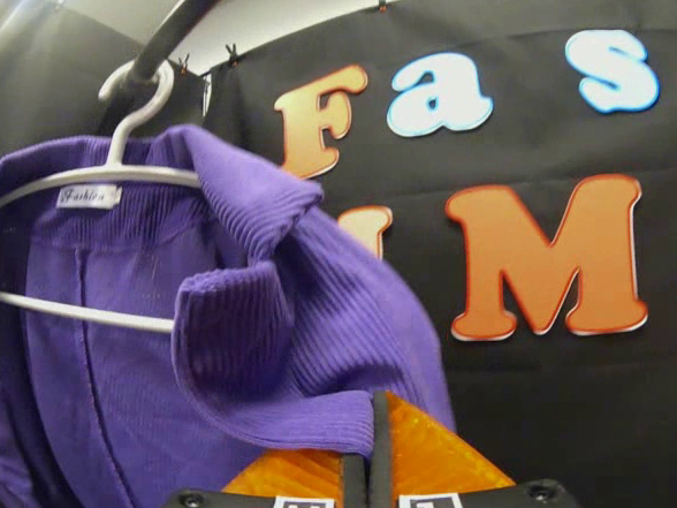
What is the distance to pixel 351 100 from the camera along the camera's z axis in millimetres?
873

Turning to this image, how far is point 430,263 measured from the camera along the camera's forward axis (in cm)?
68.2

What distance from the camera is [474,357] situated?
617 millimetres

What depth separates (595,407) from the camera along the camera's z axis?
484 millimetres

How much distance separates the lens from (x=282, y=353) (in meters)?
0.16

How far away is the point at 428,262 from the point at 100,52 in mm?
1327

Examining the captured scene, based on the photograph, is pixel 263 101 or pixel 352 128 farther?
pixel 263 101

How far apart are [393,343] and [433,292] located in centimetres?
54.2

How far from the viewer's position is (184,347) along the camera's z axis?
0.406ft

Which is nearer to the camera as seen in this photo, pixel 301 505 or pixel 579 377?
pixel 301 505

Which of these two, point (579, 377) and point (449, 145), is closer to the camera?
point (579, 377)

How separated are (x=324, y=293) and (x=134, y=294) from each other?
0.13m

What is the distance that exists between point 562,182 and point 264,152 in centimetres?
78.1

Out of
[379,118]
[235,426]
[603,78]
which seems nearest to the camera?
[235,426]

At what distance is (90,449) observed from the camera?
7.28 inches

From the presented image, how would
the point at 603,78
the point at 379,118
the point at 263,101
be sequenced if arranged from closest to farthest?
the point at 603,78
the point at 379,118
the point at 263,101

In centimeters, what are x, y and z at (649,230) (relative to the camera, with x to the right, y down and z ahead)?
(53.5, -3.6, 46.6)

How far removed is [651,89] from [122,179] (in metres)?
0.87

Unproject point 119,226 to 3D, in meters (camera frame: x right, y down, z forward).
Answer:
(-0.142, -0.018, 0.207)

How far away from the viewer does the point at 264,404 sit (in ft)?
0.46

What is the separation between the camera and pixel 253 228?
149mm

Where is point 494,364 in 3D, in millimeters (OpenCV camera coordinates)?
(278, 230, 596)

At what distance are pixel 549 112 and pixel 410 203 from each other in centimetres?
36.5
